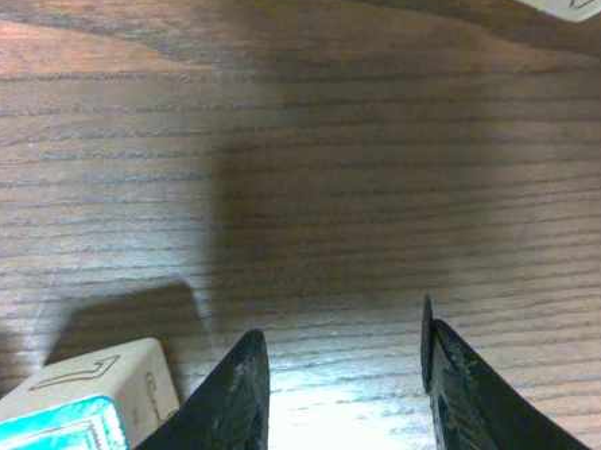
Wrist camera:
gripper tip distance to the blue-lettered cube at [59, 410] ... 5.4 cm
